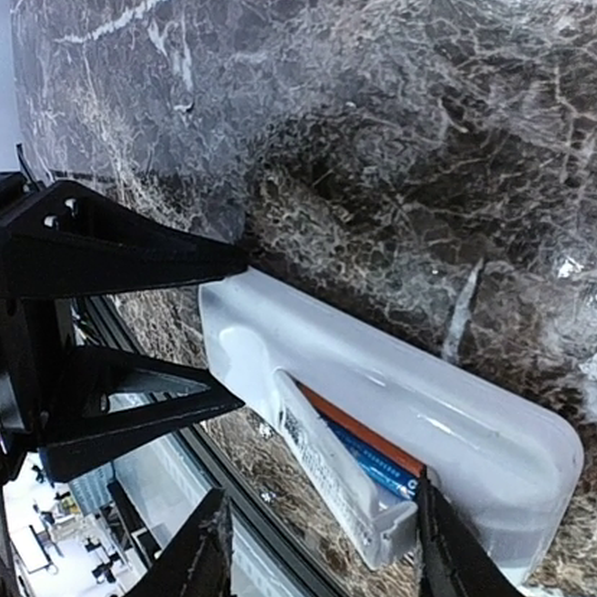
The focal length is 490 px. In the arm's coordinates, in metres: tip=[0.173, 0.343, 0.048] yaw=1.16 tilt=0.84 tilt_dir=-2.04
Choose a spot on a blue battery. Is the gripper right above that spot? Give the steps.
Blue battery: pixel (385, 467)
Going straight down, the gripper lands at: (349, 490)
Offset right in the image ≈ 0.002 m
Offset up in the image ≈ 0.003 m
Image right, in the arm's axes = (cos(yaw), sin(yaw)) = (cos(1.16), sin(1.16)) = (0.399, 0.917)
Image up, in the arm's axes = (-sin(yaw), cos(yaw)) = (-0.917, 0.399)
Move = offset right × image right + offset up × image up = 0.002 × (0.399, 0.917) + 0.003 × (-0.917, 0.399) = (-0.002, 0.003) m
Target = tip + move = (0.173, 0.343) + (-0.002, 0.003) = (0.171, 0.346) m
Length of the move = √((-0.002)² + 0.003²) = 0.004 m
Lined up (within 0.02 m)? 0.004 < 0.02, so yes
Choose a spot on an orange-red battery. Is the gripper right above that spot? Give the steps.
Orange-red battery: pixel (366, 436)
Going straight down, the gripper lands at: (349, 490)
Offset right in the image ≈ -0.005 m, ignoring height (the point only appears right of the landing spot because of the viewpoint)
Offset up in the image ≈ 0.007 m
Image right, in the arm's axes = (cos(yaw), sin(yaw)) = (cos(1.16), sin(1.16)) = (0.399, 0.917)
Image up, in the arm's axes = (-sin(yaw), cos(yaw)) = (-0.917, 0.399)
Move = offset right × image right + offset up × image up = -0.005 × (0.399, 0.917) + 0.007 × (-0.917, 0.399) = (-0.008, -0.002) m
Target = tip + move = (0.173, 0.343) + (-0.008, -0.002) = (0.165, 0.341) m
Length of the move = √((-0.008)² + (-0.002)²) = 0.008 m
Lined up (within 0.02 m)? 0.008 < 0.02, so yes
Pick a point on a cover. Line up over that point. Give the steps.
Cover: pixel (335, 467)
Going straight down, the gripper lands at: (349, 490)
Offset right in the image ≈ -0.006 m
Offset up in the image ≈ 0.002 m
Image right, in the arm's axes = (cos(yaw), sin(yaw)) = (cos(1.16), sin(1.16)) = (0.399, 0.917)
Image up, in the arm's axes = (-sin(yaw), cos(yaw)) = (-0.917, 0.399)
Move = offset right × image right + offset up × image up = -0.006 × (0.399, 0.917) + 0.002 × (-0.917, 0.399) = (-0.004, -0.005) m
Target = tip + move = (0.173, 0.343) + (-0.004, -0.005) = (0.169, 0.338) m
Length of the move = √((-0.004)² + (-0.005)²) = 0.006 m
Lined up already (within 0.02 m)? 0.006 < 0.02, so yes
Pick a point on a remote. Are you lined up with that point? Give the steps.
Remote: pixel (450, 417)
Going straight down, the gripper lands at: (349, 490)
Offset right in the image ≈ 0.011 m
Offset up in the image ≈ 0.018 m
Image right, in the arm's axes = (cos(yaw), sin(yaw)) = (cos(1.16), sin(1.16)) = (0.399, 0.917)
Image up, in the arm's axes = (-sin(yaw), cos(yaw)) = (-0.917, 0.399)
Move = offset right × image right + offset up × image up = 0.011 × (0.399, 0.917) + 0.018 × (-0.917, 0.399) = (-0.012, 0.017) m
Target = tip + move = (0.173, 0.343) + (-0.012, 0.017) = (0.161, 0.360) m
Length of the move = √((-0.012)² + 0.017²) = 0.021 m
Lined up (within 0.02 m)? 0.021 ≥ 0.02, so no
